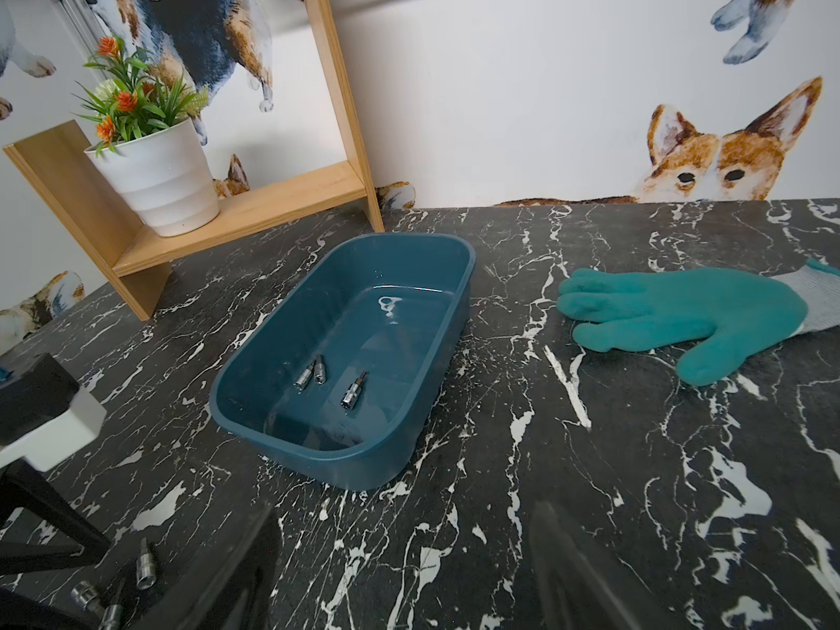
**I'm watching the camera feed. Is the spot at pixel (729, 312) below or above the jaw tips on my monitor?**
above

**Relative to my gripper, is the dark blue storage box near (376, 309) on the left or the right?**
left

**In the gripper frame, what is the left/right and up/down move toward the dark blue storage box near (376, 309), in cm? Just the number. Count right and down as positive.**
[-3.6, 8.6]

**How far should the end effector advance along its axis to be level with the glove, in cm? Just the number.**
19.5

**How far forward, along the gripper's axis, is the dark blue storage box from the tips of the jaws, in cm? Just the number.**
30.3

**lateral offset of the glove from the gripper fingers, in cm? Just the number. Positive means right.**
26.1

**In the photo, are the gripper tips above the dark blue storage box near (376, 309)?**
no

